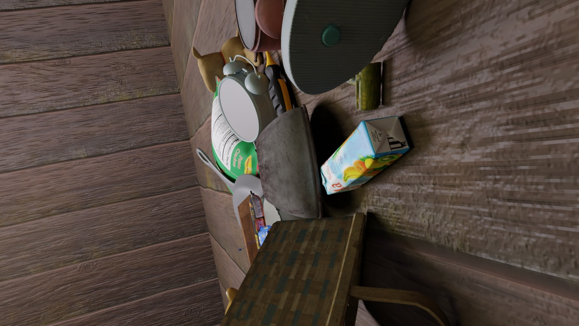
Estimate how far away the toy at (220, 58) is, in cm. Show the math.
Endpoints: (206, 87), (261, 55)
Physical size ≈ 11.9 cm
Apparent size = √((261 − 206)² + (87 − 55)²) = 64 px
Focal length ≈ 420 px
Depth = focal length × physical size / apparent size = 420 × 11.9 / 64 = 78.1 cm
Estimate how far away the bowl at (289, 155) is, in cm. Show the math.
Endpoints: (287, 110), (307, 218)
Physical size ≈ 13.8 cm
Apparent size = √((307 − 287)² + (218 − 110)²) = 110 px
Depth = focal length × physical size / apparent size = 420 × 13.8 / 110 = 52.7 cm
